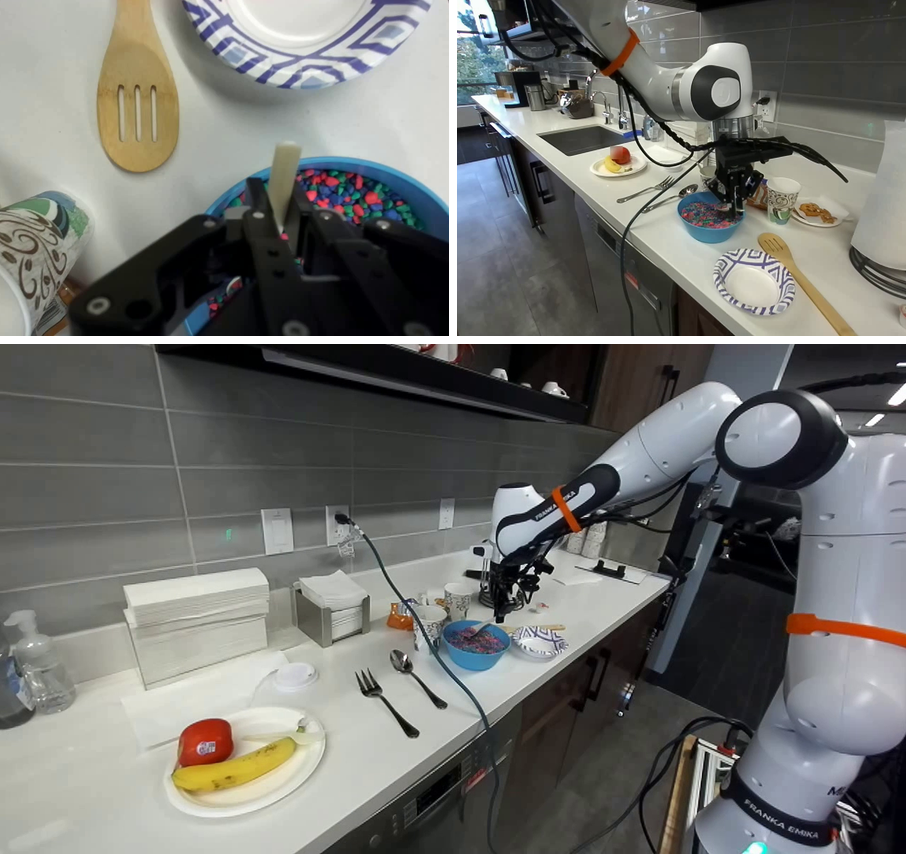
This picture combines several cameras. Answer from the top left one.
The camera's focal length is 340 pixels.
Q1. Report the depth value at the point at (190, 203).
A1. 10.5 in

Q2. distance the slotted wooden spatula at pixel (129, 95) and the purple-patterned paper bowl at pixel (296, 27)
A2. 4.9 in

Q3. How far is the slotted wooden spatula at pixel (129, 95) from me, looking through this camera?
A3. 9.7 in

